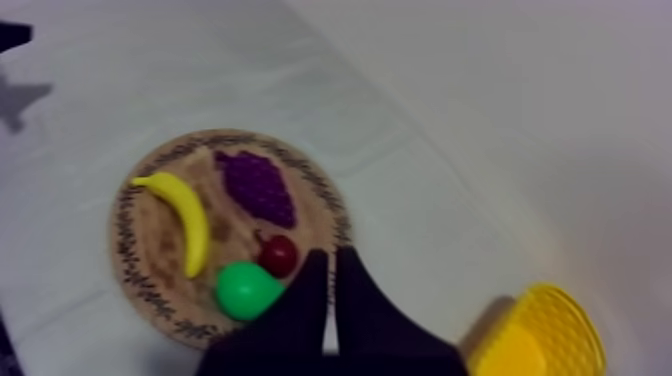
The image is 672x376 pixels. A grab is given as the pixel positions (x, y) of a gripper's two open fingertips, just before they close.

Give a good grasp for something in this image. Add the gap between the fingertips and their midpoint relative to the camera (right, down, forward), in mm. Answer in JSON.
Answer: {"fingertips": [[168, 220], [202, 202]], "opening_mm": 48, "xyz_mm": [-195, 26, 442]}

